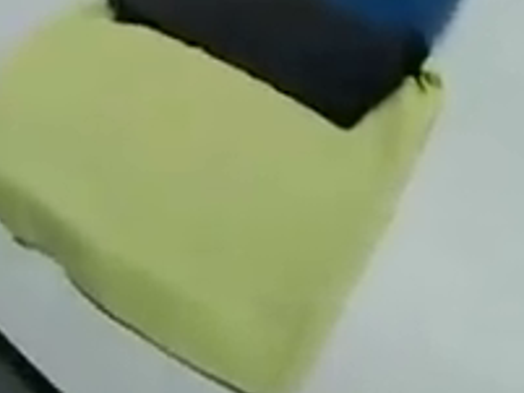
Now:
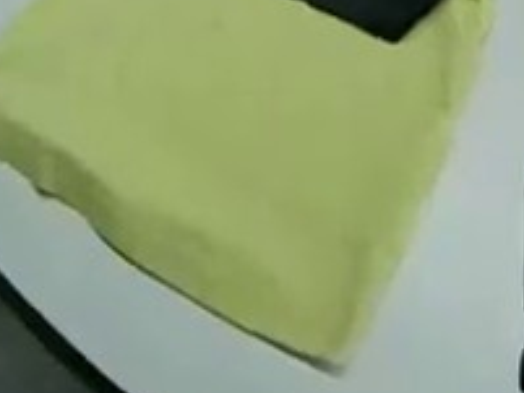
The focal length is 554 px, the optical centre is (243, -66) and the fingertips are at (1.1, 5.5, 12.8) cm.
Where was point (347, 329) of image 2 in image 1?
[292, 377]
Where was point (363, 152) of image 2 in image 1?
[312, 225]
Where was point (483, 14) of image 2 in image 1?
[430, 107]
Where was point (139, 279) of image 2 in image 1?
[108, 325]
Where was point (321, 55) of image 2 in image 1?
[279, 135]
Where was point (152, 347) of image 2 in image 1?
[118, 382]
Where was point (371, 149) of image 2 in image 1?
[319, 223]
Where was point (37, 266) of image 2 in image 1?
[13, 305]
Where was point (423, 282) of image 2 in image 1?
[365, 338]
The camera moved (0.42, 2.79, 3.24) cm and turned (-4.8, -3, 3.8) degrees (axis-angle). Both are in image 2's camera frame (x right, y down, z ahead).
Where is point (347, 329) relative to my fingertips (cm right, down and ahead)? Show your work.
Match in image 1: (292, 377)
Lens distortion: too large to triangulate
Depth by eye ≈ 18.2 cm
Right of the camera ≈ 4.3 cm
Down from the camera ≈ 16.3 cm
From the fingertips = (right, down, depth) − fingertips = (4.3, 16.3, 18.2) − (1.1, 5.5, 12.8) = (3.2, 10.8, 5.4) cm
If I closed now, would that point be between the fingertips? no
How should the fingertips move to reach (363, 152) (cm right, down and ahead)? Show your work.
Match in image 1: (312, 225)
Lens distortion: too large to triangulate
Depth by eye ≈ 25.8 cm
Right of the camera ≈ 6.0 cm
Down from the camera ≈ 11.0 cm
From the fingertips = (right, down, depth) − fingertips = (6.0, 11.0, 25.8) − (1.1, 5.5, 12.8) = (4.9, 5.5, 13.0) cm
If I closed now, would that point be between the fingertips? no
